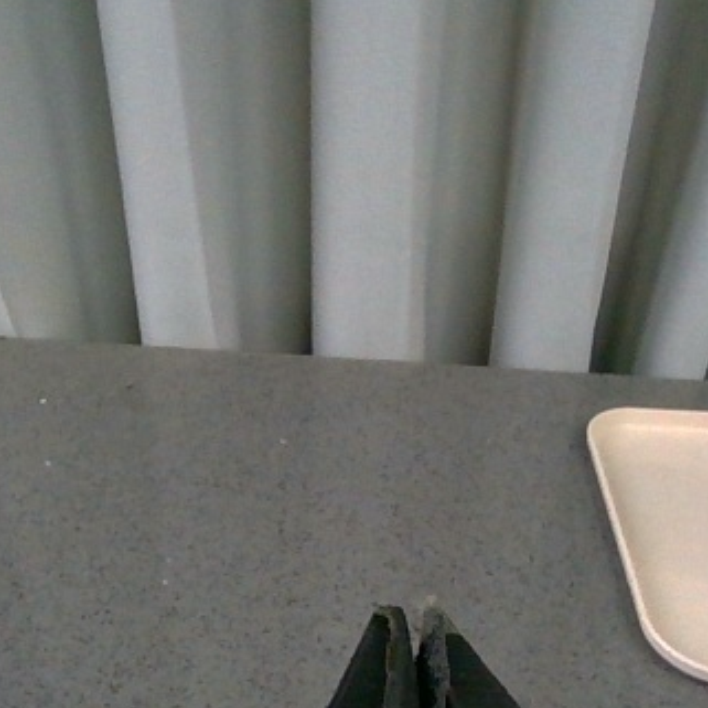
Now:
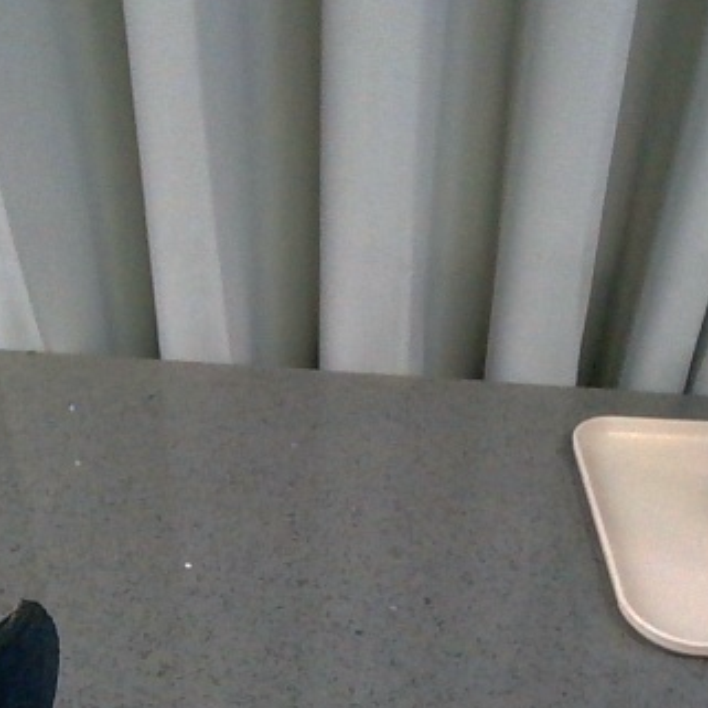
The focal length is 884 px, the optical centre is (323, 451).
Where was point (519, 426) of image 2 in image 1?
[527, 419]
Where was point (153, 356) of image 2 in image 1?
[133, 341]
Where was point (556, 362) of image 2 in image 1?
[568, 346]
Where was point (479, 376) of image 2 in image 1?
[484, 361]
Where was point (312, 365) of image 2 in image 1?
[304, 349]
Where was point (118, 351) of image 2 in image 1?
[94, 336]
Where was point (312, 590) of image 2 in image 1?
[302, 610]
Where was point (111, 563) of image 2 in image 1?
[81, 580]
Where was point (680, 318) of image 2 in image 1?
[702, 300]
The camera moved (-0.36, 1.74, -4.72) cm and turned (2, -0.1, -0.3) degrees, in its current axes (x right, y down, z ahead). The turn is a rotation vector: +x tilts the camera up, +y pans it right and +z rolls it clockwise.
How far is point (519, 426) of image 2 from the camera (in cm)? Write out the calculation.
Match in image 1: (527, 419)
Lens distortion: small
Corrected for the turn = (527, 419) rotated by (-2, 0.1, 0.3) degrees = (529, 451)
Parallax in y = 451 - 426 = 25 px
Pixels from centre = 451 - 451 = 0 px
Depth = (focal length · move down - pixels from centre · move ahead) / parallax = (884 · 1.74 - 0 · (-4.72)) / 25 = (1538.16 - 0) / 25 = 1538.16 / 25 = 61.5 cm
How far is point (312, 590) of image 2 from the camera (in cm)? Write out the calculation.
Match in image 1: (302, 610)
Lens distortion: small
Corrected for the turn = (302, 610) rotated by (-2, 0.1, 0.3) degrees = (302, 642)
Parallax in y = 642 - 590 = 52 px
Pixels from centre = 642 - 451 = 191 px
Depth = (focal length · move down - pixels from centre · move ahead) / parallax = (884 · 1.74 - 191 · (-4.72)) / 52 = (1538.16 - (-901.52)) / 52 = 2439.68 / 52 = 46.9 cm
